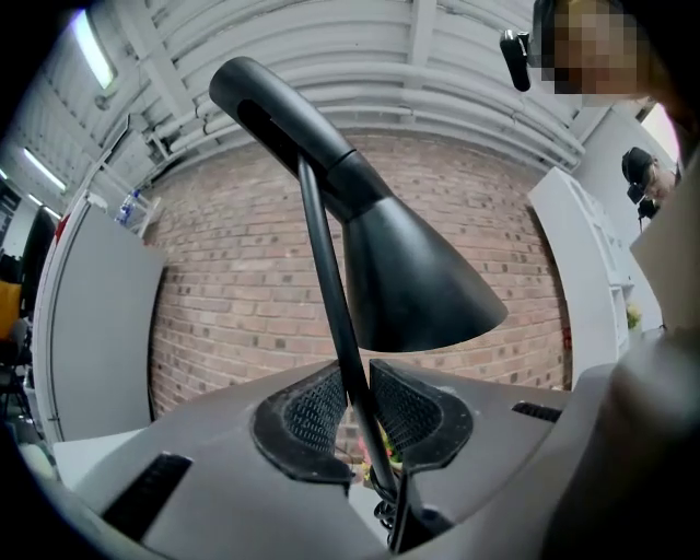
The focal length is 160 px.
How far away does the thin stem at pixel (325, 273) sit from the point where this was shot, in centimeters? Roughly is fine. Answer: 10
If you measured from the camera, would the spot at pixel (413, 153) or the spot at pixel (218, 224) be closer? Answer: spot at pixel (218, 224)
I wonder if the spot at pixel (451, 228) is further away from the camera than the spot at pixel (318, 217). Answer: Yep
What's the range from the camera to the spot at pixel (480, 217), in centimeters? Roughly is fine. Answer: 65
Give me the direct distance from the thin stem at pixel (325, 273) to the spot at pixel (318, 217). I need it in centimeters. Roughly is fine. Answer: 4
Between the spot at pixel (218, 224) and the spot at pixel (451, 228), what's the distance, in centimeters? Roughly is fine. Answer: 112
